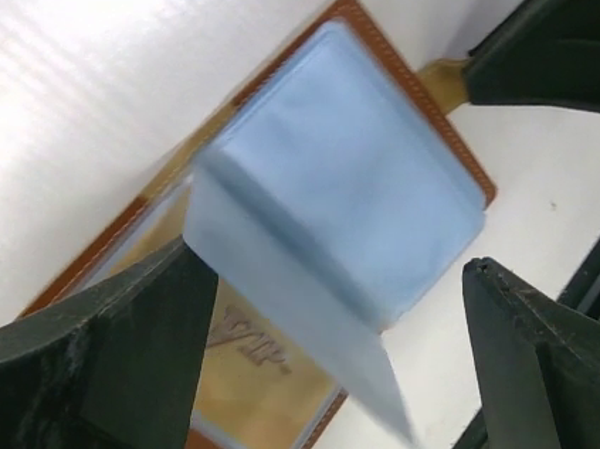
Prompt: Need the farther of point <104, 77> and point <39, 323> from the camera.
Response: The more distant is point <104, 77>.

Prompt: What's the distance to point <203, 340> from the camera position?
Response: Around 5.7 inches.

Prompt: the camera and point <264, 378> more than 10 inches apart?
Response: no

